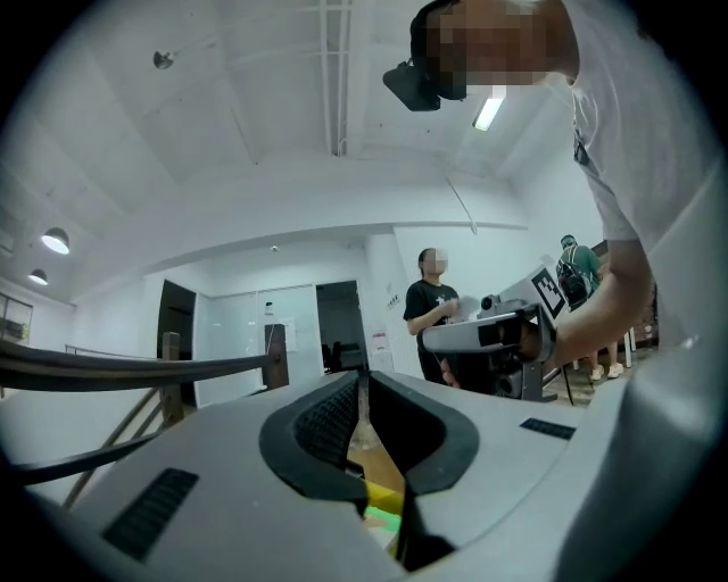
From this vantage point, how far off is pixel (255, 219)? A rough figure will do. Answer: Maybe 6ft.
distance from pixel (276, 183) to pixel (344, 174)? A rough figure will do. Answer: Straight line: 3ft.
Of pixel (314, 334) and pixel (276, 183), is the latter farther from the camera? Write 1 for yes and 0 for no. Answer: 0
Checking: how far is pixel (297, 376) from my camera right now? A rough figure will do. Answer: About 11ft.
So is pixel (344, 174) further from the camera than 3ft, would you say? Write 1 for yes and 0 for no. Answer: 1
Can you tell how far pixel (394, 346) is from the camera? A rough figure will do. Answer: Close to 8ft.
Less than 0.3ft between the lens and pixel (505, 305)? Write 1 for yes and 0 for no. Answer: 0
